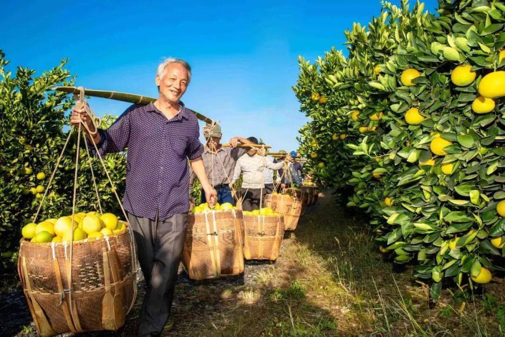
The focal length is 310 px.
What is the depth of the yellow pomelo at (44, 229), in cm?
230.5
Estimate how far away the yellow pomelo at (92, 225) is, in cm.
237.7
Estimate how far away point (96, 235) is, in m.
2.320
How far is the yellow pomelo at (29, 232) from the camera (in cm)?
228.1
